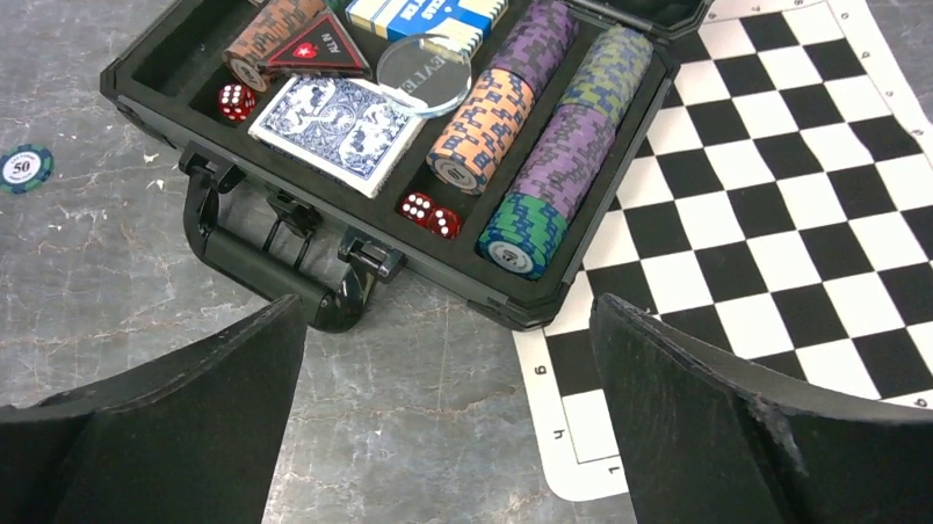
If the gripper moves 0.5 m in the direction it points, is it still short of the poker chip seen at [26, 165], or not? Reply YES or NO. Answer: NO.
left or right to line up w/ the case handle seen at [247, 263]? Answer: Left.
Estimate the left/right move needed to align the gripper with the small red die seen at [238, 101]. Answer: 0.137 m to the left.
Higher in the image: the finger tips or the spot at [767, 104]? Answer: The spot at [767, 104].
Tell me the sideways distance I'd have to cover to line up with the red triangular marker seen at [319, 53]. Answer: 0.081 m to the left.
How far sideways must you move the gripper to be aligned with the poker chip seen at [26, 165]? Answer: 0.309 m to the left.
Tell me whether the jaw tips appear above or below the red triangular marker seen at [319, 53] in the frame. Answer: Below.
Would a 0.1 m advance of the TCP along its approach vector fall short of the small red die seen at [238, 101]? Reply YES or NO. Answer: YES.
